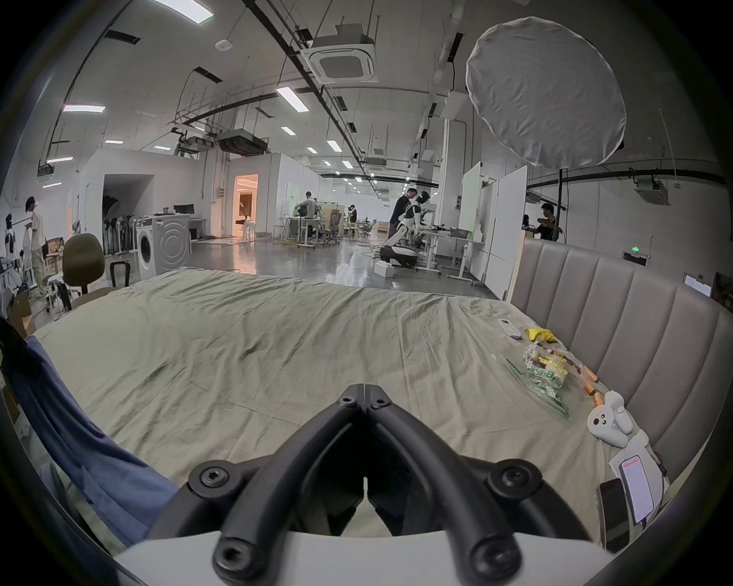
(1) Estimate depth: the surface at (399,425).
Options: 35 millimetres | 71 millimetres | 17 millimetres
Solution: 71 millimetres
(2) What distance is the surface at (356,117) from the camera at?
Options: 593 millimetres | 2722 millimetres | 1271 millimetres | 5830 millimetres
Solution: 5830 millimetres
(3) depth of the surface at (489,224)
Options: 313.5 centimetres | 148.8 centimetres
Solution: 313.5 centimetres
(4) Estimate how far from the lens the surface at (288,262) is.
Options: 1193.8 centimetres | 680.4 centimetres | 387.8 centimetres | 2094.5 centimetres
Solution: 387.8 centimetres
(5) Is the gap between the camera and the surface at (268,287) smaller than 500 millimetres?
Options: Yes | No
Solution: No
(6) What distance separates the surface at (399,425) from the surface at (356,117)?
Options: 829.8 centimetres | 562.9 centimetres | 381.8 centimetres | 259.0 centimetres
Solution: 829.8 centimetres
